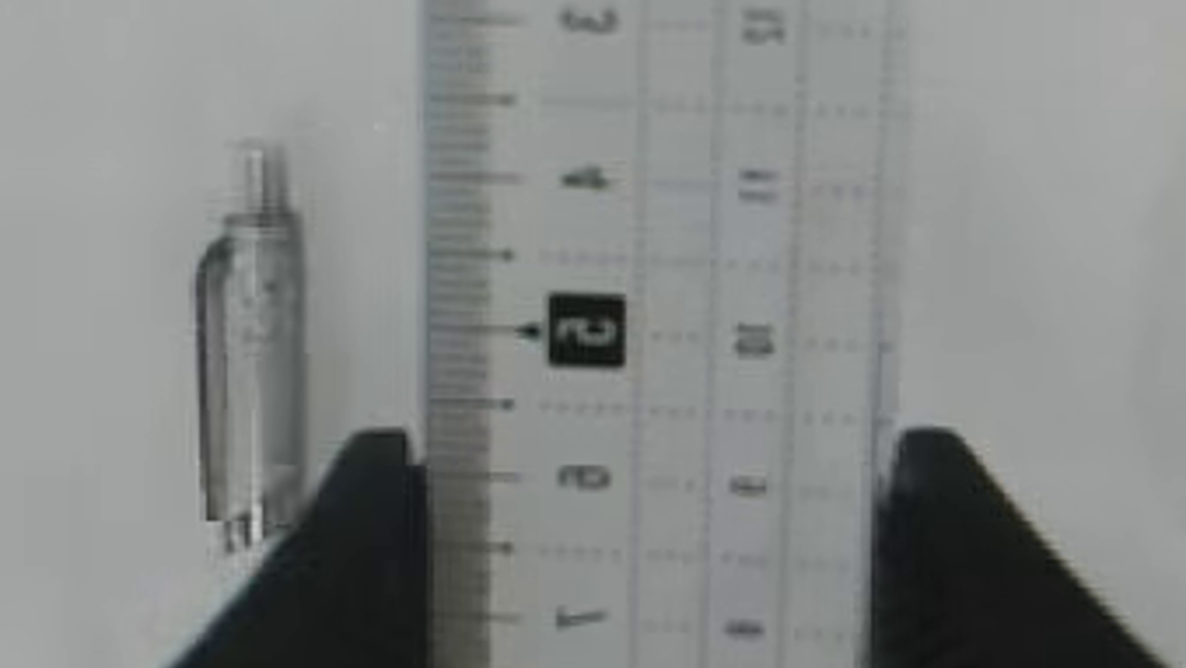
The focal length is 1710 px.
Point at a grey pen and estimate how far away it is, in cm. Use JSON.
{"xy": [253, 264], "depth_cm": 26.6}
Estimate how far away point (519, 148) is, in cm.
10.5
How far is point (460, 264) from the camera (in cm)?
10.7
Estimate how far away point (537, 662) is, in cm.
11.3
